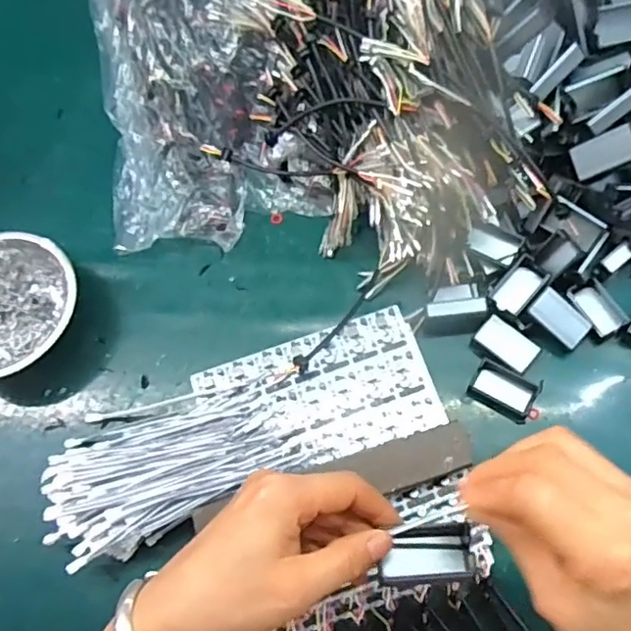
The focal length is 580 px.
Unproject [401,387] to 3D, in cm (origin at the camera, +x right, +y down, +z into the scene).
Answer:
(6.9, 5.8, 45.4)

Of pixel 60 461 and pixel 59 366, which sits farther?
pixel 59 366

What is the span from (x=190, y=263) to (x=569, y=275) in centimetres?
34.0

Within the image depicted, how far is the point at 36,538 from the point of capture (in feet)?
1.534

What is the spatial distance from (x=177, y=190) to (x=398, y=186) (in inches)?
8.29

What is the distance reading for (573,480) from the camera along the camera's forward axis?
0.821 feet

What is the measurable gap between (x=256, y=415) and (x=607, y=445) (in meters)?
0.275

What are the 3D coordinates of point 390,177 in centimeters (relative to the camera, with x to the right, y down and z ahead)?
(6.4, -11.2, 48.5)

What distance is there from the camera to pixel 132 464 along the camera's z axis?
17.80 inches

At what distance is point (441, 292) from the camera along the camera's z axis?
51.2cm

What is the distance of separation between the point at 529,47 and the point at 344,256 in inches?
9.02

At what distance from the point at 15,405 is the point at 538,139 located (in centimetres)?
50.0

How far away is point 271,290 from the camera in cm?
53.9

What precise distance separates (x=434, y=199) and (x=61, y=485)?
1.211 feet

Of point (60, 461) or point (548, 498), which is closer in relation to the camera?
point (548, 498)

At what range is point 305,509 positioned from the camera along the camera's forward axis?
28.6 centimetres

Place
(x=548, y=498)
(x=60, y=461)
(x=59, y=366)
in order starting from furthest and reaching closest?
(x=59, y=366)
(x=60, y=461)
(x=548, y=498)

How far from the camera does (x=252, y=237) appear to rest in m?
0.555

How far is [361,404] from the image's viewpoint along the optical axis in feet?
1.490

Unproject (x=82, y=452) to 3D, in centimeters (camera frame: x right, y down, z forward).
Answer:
(-18.2, 11.0, 47.8)

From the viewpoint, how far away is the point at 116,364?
53.5 centimetres

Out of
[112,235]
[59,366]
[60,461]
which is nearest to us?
[60,461]

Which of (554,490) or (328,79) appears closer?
(554,490)
